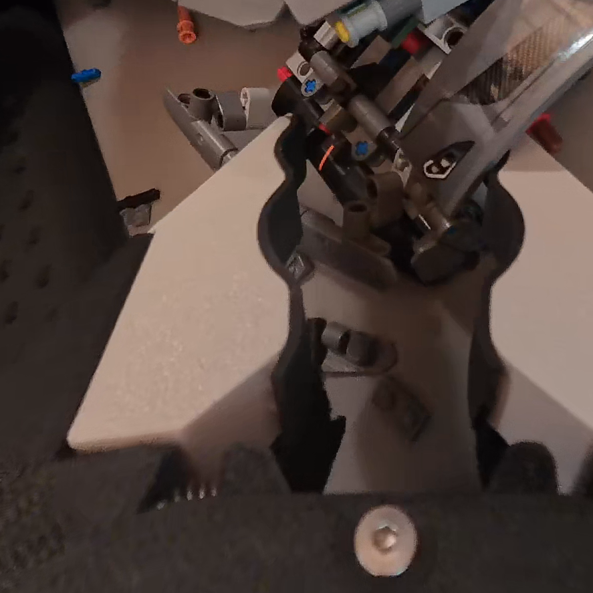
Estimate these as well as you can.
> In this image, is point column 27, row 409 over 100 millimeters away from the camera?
no
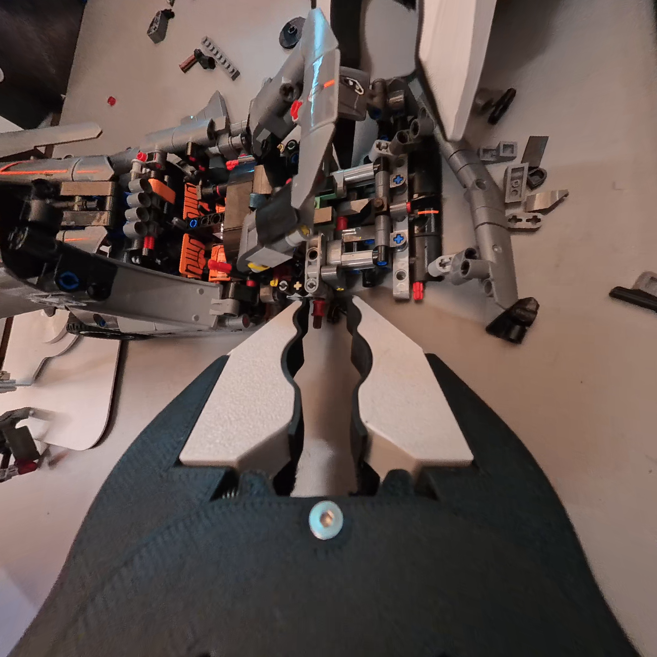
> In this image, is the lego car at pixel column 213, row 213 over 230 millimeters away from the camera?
no
